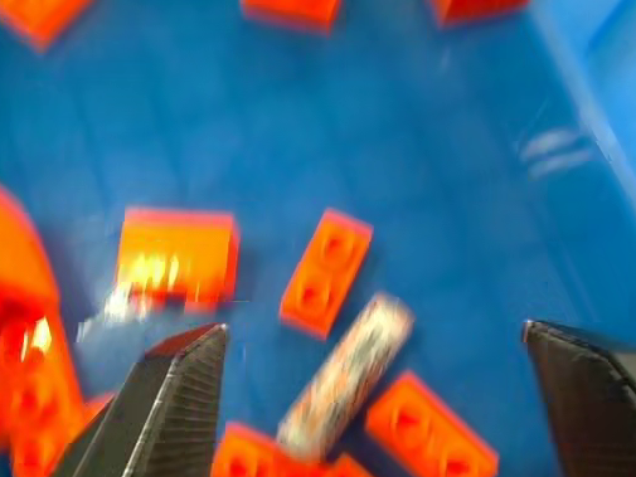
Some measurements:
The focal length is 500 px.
The object referred to as the battery seen at (312, 424) is roughly 5 centimeters long.
